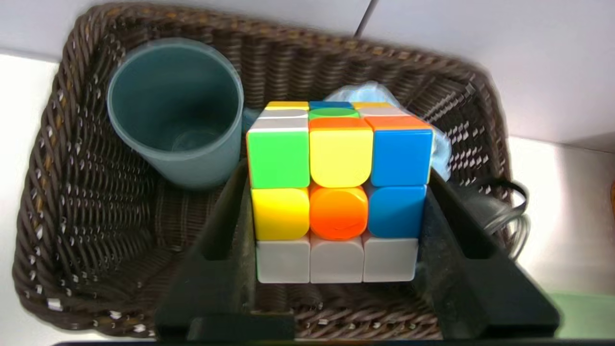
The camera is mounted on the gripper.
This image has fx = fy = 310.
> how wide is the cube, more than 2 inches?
no
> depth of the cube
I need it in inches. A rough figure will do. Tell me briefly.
Close to 4 inches.
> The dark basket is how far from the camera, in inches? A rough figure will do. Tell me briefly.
The dark basket sits about 7 inches away.
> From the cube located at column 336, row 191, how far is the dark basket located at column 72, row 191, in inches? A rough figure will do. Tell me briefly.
Around 7 inches.
